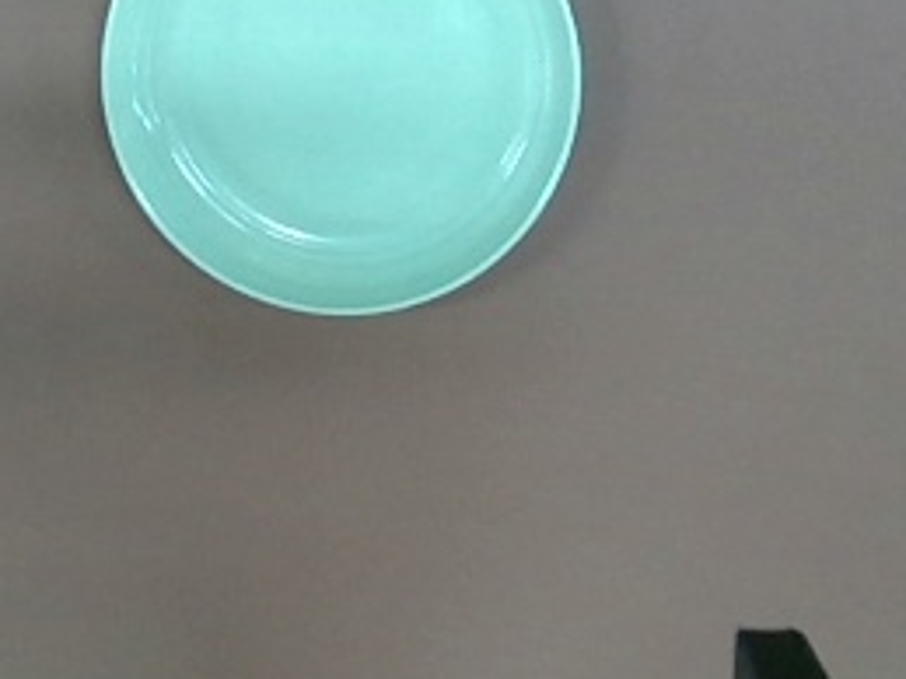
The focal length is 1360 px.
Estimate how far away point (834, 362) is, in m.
0.60
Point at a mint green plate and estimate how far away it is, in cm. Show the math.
Location: (341, 43)
Edge pixels: (103, 77), (578, 77)
Apparent size = 578 - 103 = 475 px
True size ≈ 19.7 cm
Distance = focal length × true size / apparent size = 1360 × 19.7 / 475 = 56.4 cm
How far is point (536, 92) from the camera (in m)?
0.57
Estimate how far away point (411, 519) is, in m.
0.62
